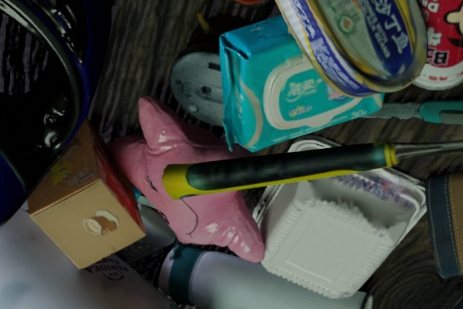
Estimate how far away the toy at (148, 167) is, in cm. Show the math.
Endpoints: (110, 144), (264, 248)
Physical span ≈ 17.5 cm
Apparent span = √((264 − 110)² + (248 − 144)²) = 186 px
Focal length ≈ 910 px
Depth = focal length × physical span ÷ apparent span = 910 × 17.5 ÷ 186 = 85.6 cm
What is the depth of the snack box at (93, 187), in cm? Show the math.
Endpoints: (78, 129), (144, 236)
Physical span ≈ 12.2 cm
Apparent span = √((144 − 78)² + (236 − 129)²) = 126 px
Depth = focal length × physical span ÷ apparent span = 910 × 12.2 ÷ 126 = 88.1 cm
